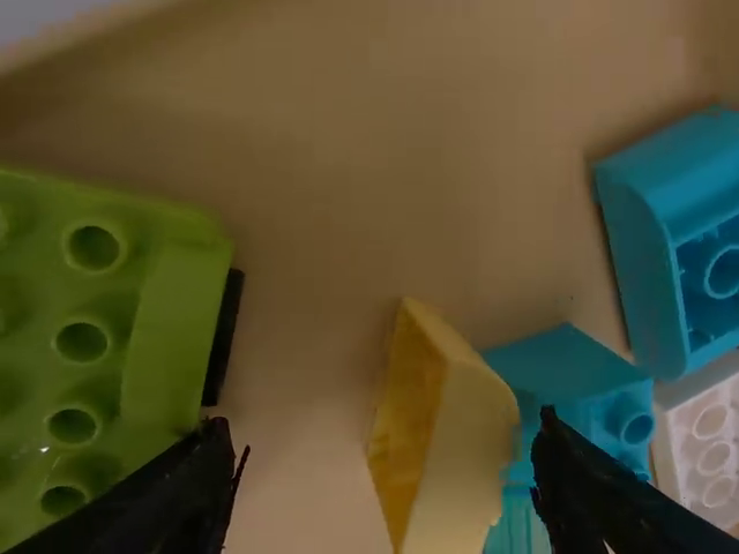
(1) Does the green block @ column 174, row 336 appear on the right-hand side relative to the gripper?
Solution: No
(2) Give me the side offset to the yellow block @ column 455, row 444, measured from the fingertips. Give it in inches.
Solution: 0.5 to the right
